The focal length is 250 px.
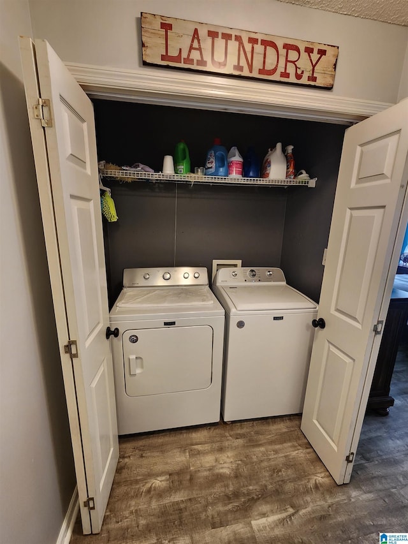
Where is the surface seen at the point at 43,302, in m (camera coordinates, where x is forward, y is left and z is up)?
(1.04, 0.68, -0.13)

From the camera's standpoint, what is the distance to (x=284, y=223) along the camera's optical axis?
2359mm

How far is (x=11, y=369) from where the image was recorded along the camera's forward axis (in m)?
0.81

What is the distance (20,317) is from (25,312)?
0.12 ft

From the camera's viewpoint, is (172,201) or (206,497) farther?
(172,201)

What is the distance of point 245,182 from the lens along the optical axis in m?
1.82

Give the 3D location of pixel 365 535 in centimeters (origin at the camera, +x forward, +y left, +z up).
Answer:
(123, -80, -131)

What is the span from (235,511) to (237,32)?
2.33 metres

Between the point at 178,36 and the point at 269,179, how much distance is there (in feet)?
3.34

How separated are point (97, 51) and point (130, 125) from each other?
99 cm

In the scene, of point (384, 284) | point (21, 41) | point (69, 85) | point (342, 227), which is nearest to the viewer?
point (21, 41)

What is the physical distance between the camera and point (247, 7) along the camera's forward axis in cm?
105

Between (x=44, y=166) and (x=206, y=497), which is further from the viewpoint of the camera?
(x=206, y=497)

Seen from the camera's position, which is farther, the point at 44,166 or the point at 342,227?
the point at 342,227

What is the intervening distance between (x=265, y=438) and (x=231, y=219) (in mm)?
1758

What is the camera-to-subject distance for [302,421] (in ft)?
5.99

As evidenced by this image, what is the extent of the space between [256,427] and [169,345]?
3.19ft

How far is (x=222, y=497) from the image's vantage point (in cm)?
140

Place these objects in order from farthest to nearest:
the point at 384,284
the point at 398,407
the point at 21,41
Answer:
the point at 398,407 > the point at 384,284 > the point at 21,41

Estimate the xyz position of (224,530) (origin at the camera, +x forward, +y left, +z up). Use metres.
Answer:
(1.25, -0.10, -1.31)

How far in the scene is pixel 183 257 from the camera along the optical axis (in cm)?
226

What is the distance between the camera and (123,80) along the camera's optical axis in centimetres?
104

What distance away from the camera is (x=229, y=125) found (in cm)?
208
